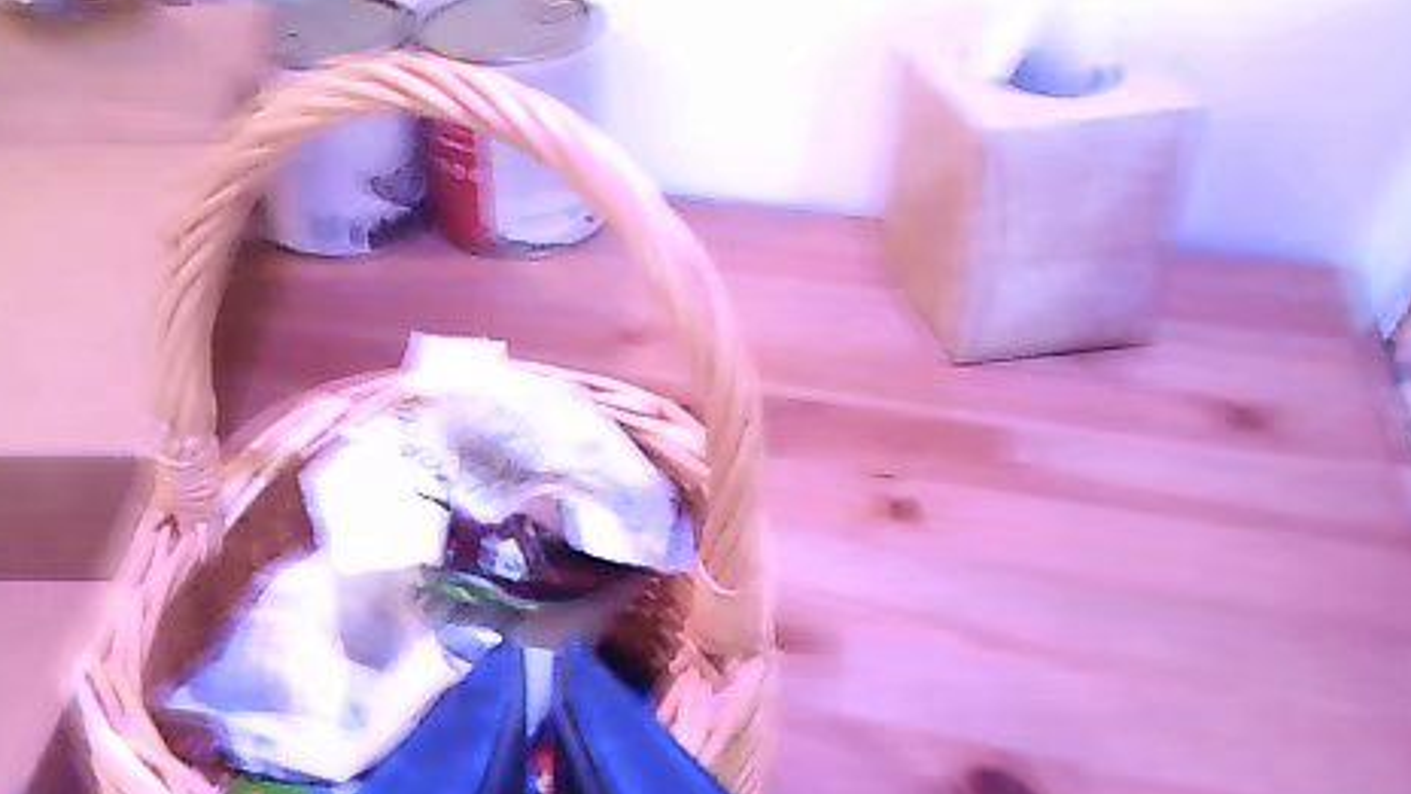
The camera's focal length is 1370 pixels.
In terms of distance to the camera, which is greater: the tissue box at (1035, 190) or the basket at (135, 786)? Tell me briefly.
My answer is the tissue box.
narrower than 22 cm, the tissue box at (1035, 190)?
yes
